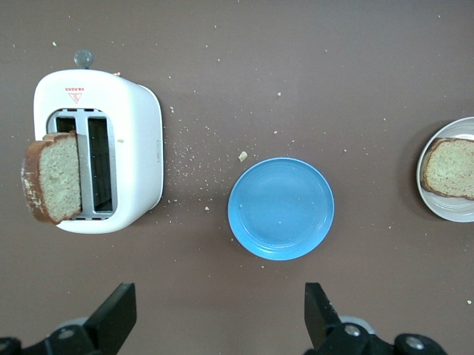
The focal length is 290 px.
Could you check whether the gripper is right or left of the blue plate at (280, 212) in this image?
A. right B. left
B
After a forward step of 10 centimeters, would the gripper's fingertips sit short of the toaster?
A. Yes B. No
A
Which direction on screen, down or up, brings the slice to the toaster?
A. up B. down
A
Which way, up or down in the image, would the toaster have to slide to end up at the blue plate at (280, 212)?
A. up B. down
B
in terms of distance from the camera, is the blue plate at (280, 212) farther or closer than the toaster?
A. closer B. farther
B
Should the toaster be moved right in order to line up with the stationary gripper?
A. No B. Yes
B
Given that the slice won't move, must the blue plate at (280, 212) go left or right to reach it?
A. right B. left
B
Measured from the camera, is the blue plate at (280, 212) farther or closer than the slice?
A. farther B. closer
A
